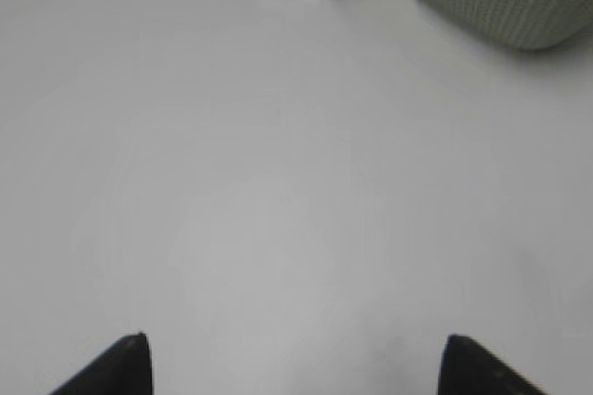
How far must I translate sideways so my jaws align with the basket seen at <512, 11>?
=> 14.3 cm right to line up with the basket seen at <512, 11>.
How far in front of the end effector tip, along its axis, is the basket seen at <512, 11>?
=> About 27.4 cm along the axis.
